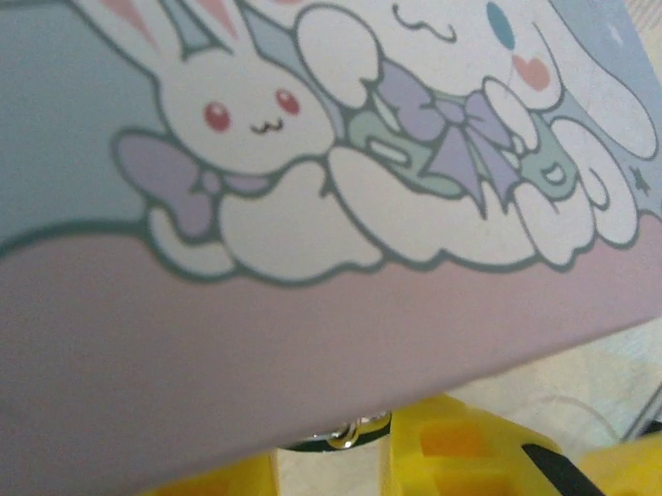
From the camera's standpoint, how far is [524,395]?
0.25 m

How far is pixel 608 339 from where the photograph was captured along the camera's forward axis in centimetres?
32.2

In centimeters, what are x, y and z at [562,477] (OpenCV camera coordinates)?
(3.6, 3.5, 6.1)

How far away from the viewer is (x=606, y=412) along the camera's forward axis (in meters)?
0.32

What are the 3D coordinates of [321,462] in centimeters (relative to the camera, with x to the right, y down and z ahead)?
(-0.2, 8.6, 16.3)

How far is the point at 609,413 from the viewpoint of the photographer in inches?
12.72

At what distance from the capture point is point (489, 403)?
229 mm

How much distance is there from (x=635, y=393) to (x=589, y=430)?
93mm

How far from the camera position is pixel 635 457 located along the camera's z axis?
10.2 cm

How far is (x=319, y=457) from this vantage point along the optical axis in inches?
6.42

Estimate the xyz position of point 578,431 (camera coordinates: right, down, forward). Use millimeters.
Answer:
(185, 133, 293)

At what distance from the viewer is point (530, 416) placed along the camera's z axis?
0.25m

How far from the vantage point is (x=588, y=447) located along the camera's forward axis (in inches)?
11.87
